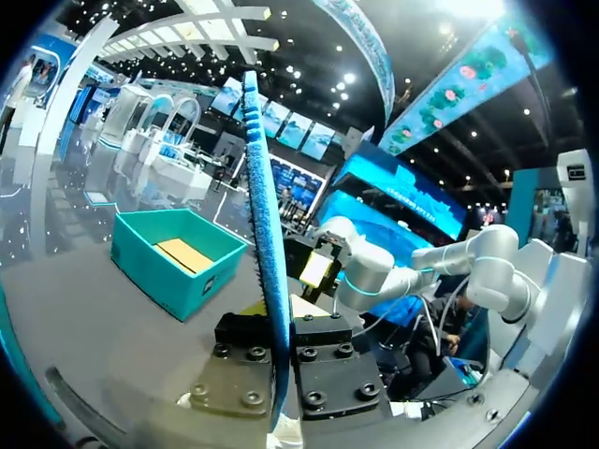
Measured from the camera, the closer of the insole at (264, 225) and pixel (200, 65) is the insole at (264, 225).
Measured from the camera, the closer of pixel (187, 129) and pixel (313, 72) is pixel (313, 72).
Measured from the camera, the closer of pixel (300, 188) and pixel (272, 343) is pixel (272, 343).
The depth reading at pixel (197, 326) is 0.39 m.
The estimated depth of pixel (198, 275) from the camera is 0.38 m.
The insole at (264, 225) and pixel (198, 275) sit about 0.38 m from each other.
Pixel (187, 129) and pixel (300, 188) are 4.41 m apart.
